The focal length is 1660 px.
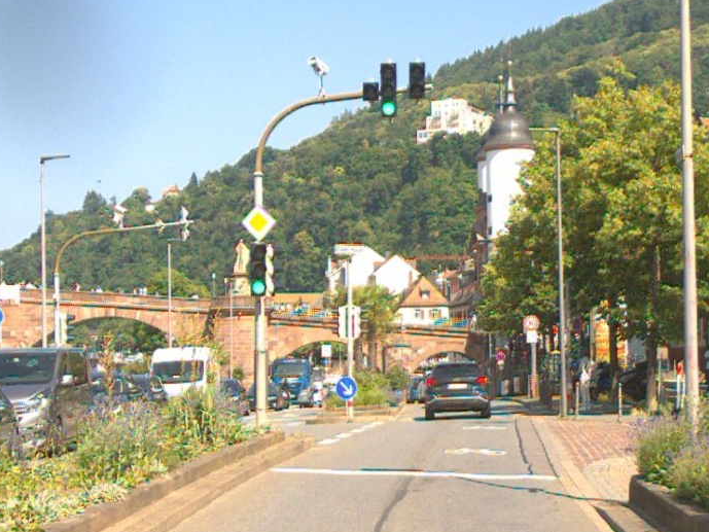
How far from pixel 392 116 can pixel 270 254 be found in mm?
2956

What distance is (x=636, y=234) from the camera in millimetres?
43006

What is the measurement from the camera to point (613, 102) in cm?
5093

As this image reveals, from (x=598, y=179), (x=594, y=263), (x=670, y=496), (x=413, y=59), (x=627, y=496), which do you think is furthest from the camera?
(x=594, y=263)

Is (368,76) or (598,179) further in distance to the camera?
(598,179)

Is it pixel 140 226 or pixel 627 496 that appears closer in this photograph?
pixel 627 496

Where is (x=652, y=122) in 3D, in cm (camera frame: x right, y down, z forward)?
(806, -367, 4519)

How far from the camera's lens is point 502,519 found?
15774 millimetres

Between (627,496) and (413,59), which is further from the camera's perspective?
(413,59)

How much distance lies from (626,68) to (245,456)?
25802 mm

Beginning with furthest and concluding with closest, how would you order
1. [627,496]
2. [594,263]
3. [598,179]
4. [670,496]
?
1. [594,263]
2. [598,179]
3. [627,496]
4. [670,496]

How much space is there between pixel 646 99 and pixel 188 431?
26447 millimetres

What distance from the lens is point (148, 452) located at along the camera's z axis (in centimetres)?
1705

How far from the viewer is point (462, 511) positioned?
53.4 feet

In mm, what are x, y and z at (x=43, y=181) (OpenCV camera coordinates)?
(-8682, -2252, 46432)

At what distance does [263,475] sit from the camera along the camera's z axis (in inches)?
807

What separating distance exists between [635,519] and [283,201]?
1331cm

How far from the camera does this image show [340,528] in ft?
47.7

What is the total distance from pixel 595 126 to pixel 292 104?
25224 mm

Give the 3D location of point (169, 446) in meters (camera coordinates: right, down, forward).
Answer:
(-1.97, 1.82, 17.59)

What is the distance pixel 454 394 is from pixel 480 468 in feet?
71.0

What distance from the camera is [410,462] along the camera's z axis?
75.3 feet

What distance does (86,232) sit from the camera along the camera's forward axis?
4805 centimetres
